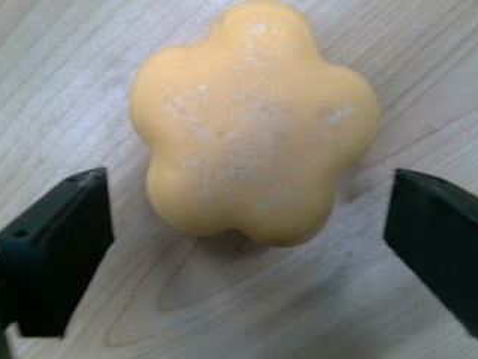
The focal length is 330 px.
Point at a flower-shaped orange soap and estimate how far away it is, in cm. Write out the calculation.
Location: (256, 117)
Opposite edges: (166, 49), (328, 215)
Span in the image = √((328 − 166)² + (215 − 49)²) = 232 px
True span ≈ 5.2 cm
Distance from the camera = focal length × true span ÷ span in the image = 330 × 5.2 ÷ 232 = 7.4 cm
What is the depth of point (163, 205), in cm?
8.1
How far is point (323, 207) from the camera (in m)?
0.075
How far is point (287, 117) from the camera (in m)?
0.068
